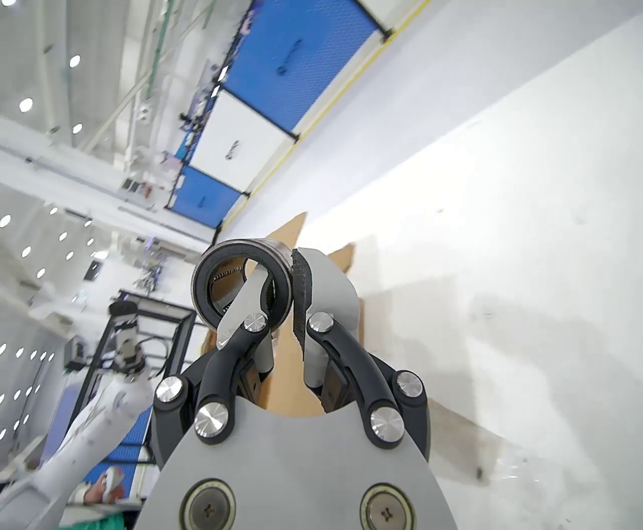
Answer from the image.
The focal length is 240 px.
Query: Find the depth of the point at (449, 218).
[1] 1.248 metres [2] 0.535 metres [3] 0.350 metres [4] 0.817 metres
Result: 3
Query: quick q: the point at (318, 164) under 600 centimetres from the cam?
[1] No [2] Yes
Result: 2
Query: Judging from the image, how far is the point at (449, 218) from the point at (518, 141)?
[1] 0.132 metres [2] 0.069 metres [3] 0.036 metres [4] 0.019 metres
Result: 1
